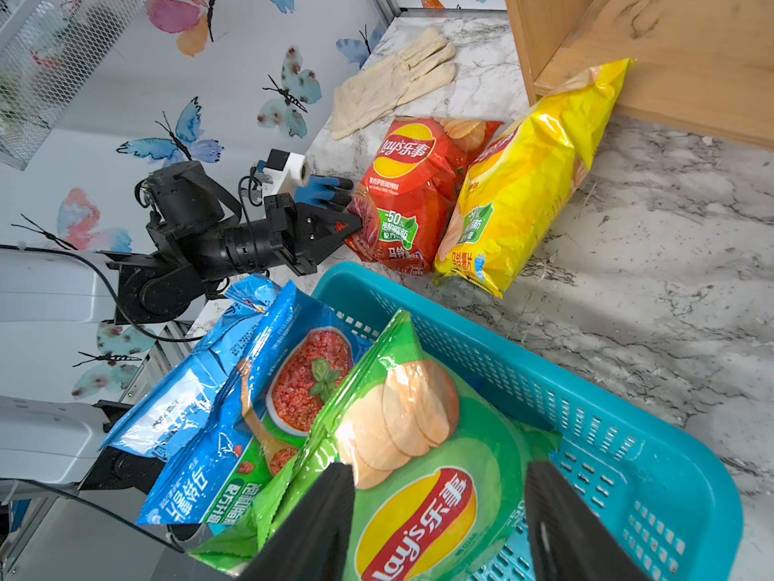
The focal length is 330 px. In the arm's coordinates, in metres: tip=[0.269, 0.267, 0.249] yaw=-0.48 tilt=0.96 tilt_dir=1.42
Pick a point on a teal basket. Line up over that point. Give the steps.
Teal basket: pixel (660, 491)
Going straight down, the gripper lands at: (544, 466)
Offset right in the picture: about 0.078 m
Offset up in the picture: about -0.012 m
Picture right, in the arm's axes = (cos(yaw), sin(yaw)) = (cos(-0.48), sin(-0.48)) = (0.887, -0.462)
Picture up, in the arm's axes = (-sin(yaw), cos(yaw)) = (0.462, 0.887)
Move = offset right * picture right + offset up * picture up = 0.078 * (0.887, -0.462) + (-0.012) * (0.462, 0.887) = (0.064, -0.047) m
Goal = tip + move = (0.269, 0.267) + (0.064, -0.047) = (0.333, 0.220) m
Distance to move = sqrt(0.064^2 + (-0.047)^2) = 0.079 m
Lined up before the move (within 0.02 m)? 0.079 >= 0.02, so no
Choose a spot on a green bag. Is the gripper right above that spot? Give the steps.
Green bag: pixel (439, 456)
Going straight down, the gripper lands at: (544, 466)
Offset right in the picture: about -0.026 m
Offset up in the picture: about 0.007 m
Picture right, in the arm's axes = (cos(yaw), sin(yaw)) = (cos(-0.48), sin(-0.48)) = (0.887, -0.462)
Picture up, in the arm's axes = (-sin(yaw), cos(yaw)) = (0.462, 0.887)
Move = offset right * picture right + offset up * picture up = -0.026 * (0.887, -0.462) + 0.007 * (0.462, 0.887) = (-0.020, 0.018) m
Goal = tip + move = (0.269, 0.267) + (-0.020, 0.018) = (0.249, 0.285) m
Distance to move = sqrt((-0.020)^2 + 0.018^2) = 0.027 m
Lined up (within 0.02 m)? 0.027 >= 0.02, so no
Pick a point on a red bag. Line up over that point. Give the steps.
Red bag: pixel (409, 188)
Going straight down, the gripper lands at: (544, 466)
Offset right in the picture: about -0.098 m
Offset up in the picture: about 0.255 m
Picture right, in the arm's axes = (cos(yaw), sin(yaw)) = (cos(-0.48), sin(-0.48)) = (0.887, -0.462)
Picture up, in the arm's axes = (-sin(yaw), cos(yaw)) = (0.462, 0.887)
Move = offset right * picture right + offset up * picture up = -0.098 * (0.887, -0.462) + 0.255 * (0.462, 0.887) = (0.031, 0.271) m
Goal = tip + move = (0.269, 0.267) + (0.031, 0.271) = (0.300, 0.538) m
Distance to move = sqrt(0.031^2 + 0.271^2) = 0.273 m
Lined up before the move (within 0.02 m)? 0.273 >= 0.02, so no
